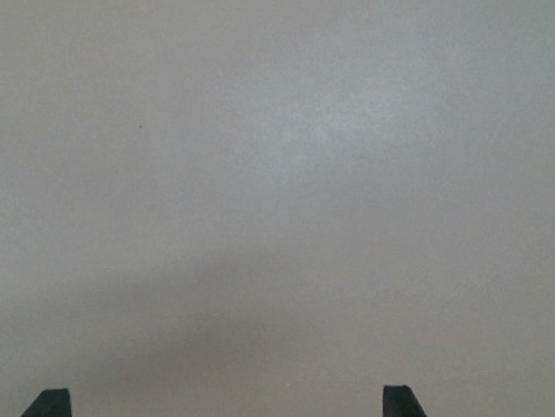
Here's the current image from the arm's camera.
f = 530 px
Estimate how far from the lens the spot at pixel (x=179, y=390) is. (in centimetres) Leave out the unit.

63.3

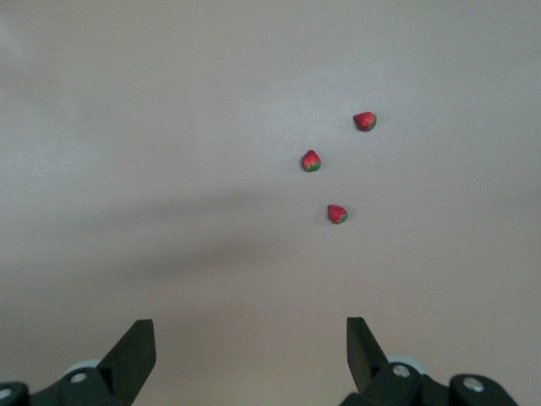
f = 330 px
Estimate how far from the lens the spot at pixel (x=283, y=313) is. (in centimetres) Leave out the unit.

62.9

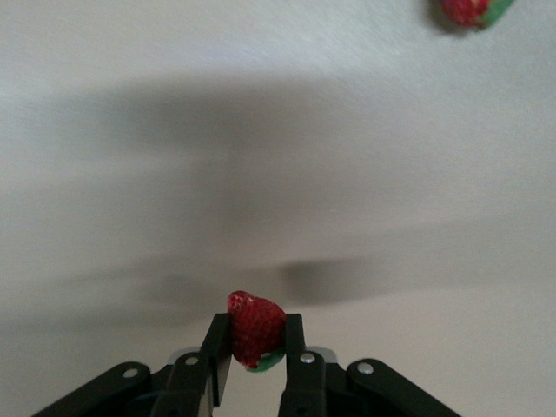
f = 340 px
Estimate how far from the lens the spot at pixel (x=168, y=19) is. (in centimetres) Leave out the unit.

14.9

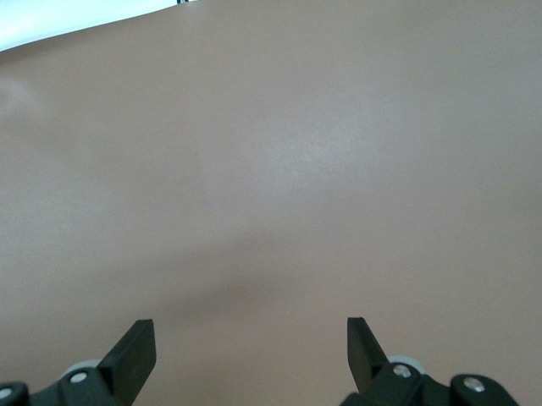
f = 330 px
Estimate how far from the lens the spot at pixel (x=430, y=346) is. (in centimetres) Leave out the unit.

64.4

